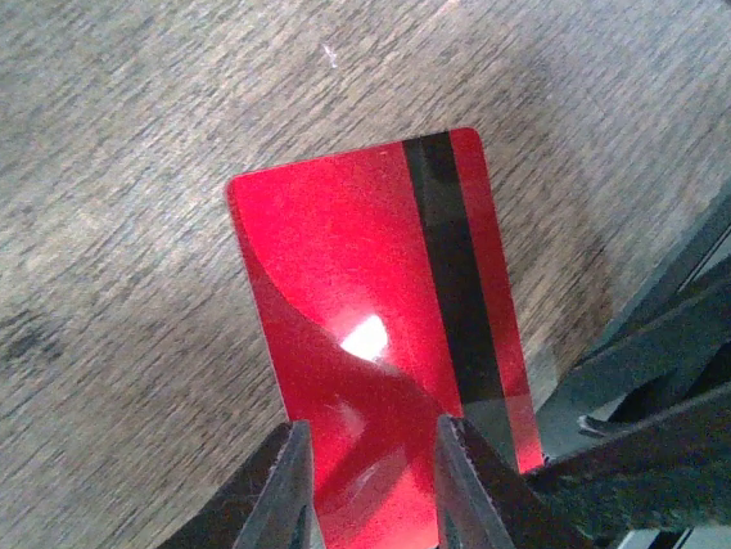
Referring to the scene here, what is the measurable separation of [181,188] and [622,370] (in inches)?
4.00

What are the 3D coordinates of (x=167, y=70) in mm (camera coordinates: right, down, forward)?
(-34, -35, 85)

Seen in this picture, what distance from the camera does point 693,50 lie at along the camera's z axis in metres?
0.12

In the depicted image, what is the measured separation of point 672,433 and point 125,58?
0.330ft

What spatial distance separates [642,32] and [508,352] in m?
0.08

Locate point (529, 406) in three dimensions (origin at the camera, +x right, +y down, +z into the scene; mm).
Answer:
(38, 31, 116)

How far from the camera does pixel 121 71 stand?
82 millimetres

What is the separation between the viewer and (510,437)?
0.375 ft

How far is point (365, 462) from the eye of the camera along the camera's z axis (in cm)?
10.2

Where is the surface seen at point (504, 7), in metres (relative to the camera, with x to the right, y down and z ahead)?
(0.030, -0.057, 0.105)

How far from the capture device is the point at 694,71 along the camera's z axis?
0.13 m

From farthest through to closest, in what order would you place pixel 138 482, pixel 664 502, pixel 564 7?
pixel 564 7 > pixel 138 482 > pixel 664 502

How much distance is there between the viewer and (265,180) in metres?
0.09

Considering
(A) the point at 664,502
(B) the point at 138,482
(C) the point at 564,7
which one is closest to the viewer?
(A) the point at 664,502

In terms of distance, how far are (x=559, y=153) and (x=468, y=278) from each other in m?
0.04

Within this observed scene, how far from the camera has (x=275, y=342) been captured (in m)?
0.10

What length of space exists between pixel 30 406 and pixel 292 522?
0.05 metres

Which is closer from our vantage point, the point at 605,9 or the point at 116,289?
the point at 116,289

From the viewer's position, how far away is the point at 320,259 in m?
0.10

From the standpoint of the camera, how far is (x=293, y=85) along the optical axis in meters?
0.09

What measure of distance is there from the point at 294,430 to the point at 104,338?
0.04m

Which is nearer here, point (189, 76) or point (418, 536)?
point (189, 76)

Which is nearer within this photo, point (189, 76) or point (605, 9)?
point (189, 76)
